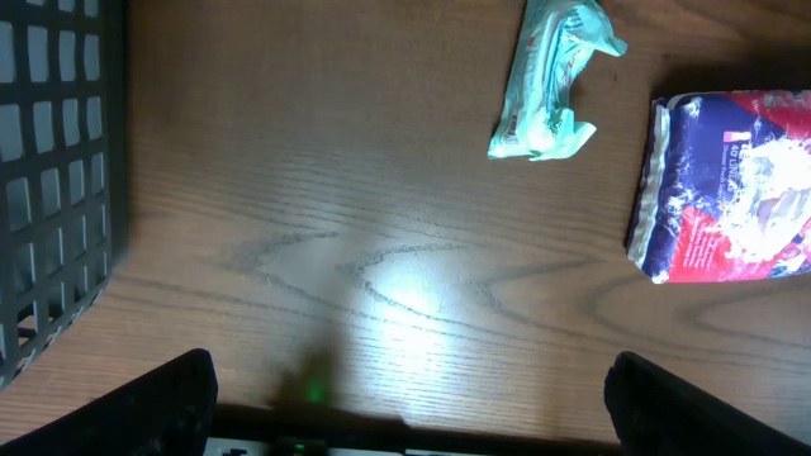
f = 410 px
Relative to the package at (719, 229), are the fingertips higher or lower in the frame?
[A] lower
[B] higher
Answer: A
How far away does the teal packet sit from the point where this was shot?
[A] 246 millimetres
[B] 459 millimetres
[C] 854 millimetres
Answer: A
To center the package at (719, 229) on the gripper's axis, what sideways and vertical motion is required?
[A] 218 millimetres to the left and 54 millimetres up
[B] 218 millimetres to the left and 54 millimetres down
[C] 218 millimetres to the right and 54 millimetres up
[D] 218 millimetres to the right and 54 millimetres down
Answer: D
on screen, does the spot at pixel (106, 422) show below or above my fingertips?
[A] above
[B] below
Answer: B
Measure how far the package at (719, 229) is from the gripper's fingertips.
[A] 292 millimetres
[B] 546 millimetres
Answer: A
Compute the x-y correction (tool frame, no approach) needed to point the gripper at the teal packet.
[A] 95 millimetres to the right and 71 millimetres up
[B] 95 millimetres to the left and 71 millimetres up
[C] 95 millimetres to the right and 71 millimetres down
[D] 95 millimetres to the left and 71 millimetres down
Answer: A
